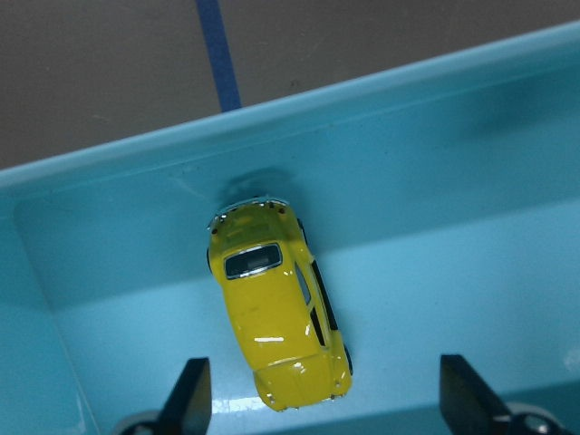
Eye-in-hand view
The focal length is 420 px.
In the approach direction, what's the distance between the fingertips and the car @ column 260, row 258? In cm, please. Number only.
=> 2
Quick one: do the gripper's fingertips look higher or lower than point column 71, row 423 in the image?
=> higher
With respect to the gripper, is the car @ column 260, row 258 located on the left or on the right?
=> left
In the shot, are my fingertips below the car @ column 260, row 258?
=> yes
